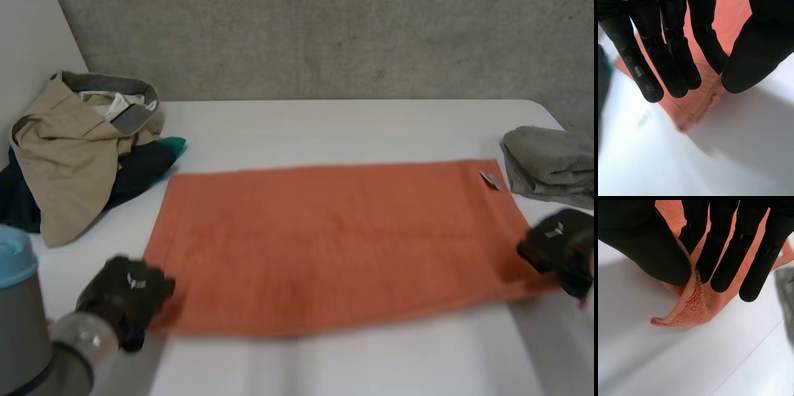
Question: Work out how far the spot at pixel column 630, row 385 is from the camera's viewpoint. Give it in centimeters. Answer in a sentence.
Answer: The depth of the spot at pixel column 630, row 385 is 16.7 centimetres.

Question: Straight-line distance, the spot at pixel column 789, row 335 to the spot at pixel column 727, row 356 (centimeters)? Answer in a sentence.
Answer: A string stretched from the spot at pixel column 789, row 335 to the spot at pixel column 727, row 356 would measure 16.4 centimetres.

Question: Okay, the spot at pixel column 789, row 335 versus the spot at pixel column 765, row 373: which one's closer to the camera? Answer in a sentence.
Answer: The nearer to the camera, of the spot at pixel column 789, row 335 and the spot at pixel column 765, row 373, is the spot at pixel column 765, row 373.

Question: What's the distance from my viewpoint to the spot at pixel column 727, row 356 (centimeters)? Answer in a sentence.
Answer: Measured from the camera, the spot at pixel column 727, row 356 is 23.2 centimetres away.

